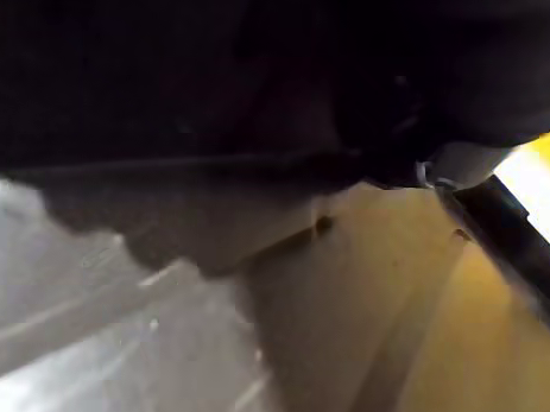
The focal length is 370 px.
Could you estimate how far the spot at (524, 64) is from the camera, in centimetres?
6.7 cm.
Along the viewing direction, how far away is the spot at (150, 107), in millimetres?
78 mm.
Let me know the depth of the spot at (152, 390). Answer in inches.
2.8 in.
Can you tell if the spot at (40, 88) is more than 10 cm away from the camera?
No.
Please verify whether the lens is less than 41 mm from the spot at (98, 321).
No.
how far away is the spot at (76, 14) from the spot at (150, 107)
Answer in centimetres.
2.2 cm.
